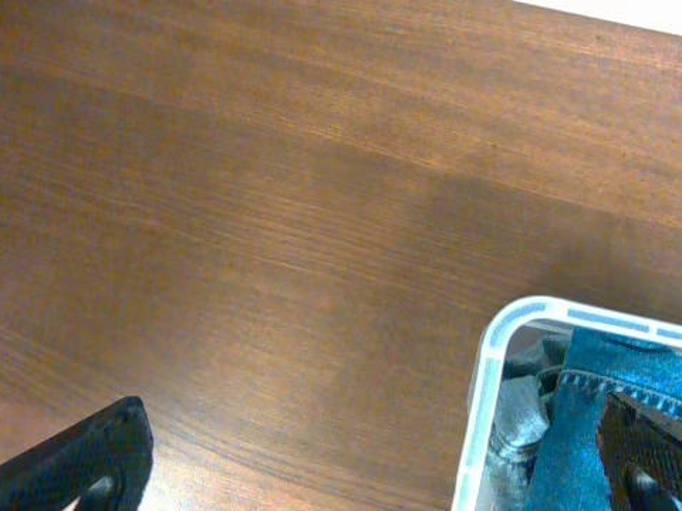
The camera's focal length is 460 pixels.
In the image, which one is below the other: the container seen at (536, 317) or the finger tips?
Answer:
The finger tips.
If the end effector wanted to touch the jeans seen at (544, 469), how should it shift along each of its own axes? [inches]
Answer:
Right: 3.3in, down: 4.9in and forward: 3.5in.
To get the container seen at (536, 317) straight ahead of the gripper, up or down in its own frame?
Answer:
Down.
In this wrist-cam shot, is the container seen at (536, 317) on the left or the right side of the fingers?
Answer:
Right.
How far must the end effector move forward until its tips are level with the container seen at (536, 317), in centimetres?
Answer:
Roughly 11.5cm.
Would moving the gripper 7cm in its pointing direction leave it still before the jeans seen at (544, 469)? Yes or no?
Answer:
Yes.
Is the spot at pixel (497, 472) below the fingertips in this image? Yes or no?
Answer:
Yes.
